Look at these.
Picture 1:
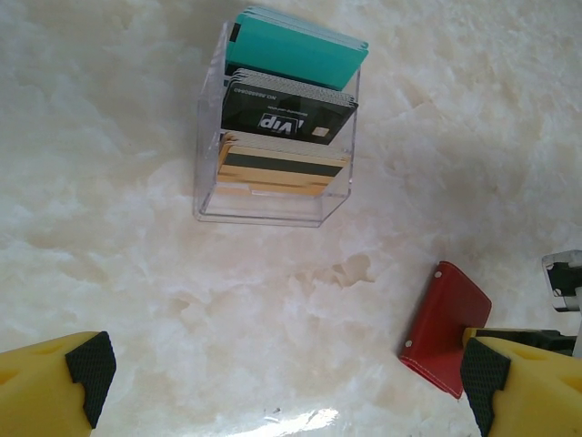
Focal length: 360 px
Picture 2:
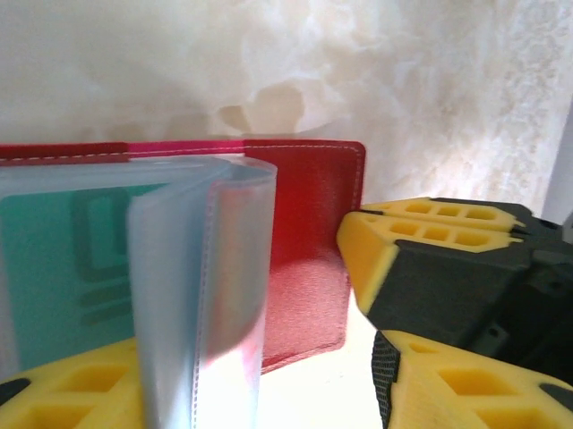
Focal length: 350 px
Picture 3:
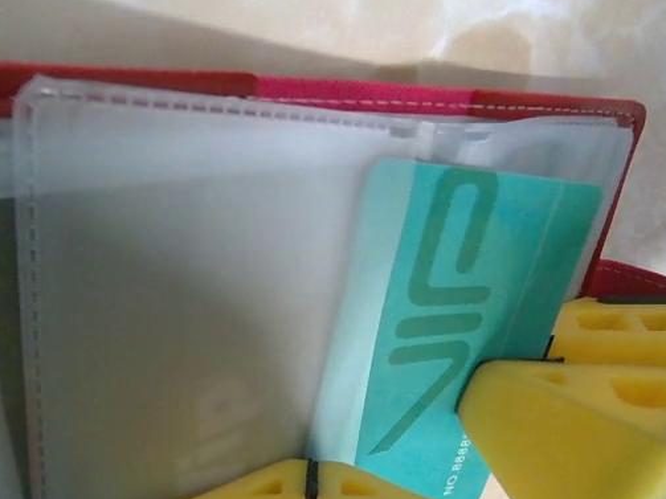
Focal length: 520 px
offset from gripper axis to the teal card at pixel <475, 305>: 3.0 cm right, then 2.9 cm up
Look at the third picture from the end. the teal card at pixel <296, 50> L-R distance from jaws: 0.5 cm right
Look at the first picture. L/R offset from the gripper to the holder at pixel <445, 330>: 14.6 cm right
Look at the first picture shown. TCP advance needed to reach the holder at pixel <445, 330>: 18.4 cm
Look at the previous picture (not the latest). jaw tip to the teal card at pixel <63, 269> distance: 5.9 cm
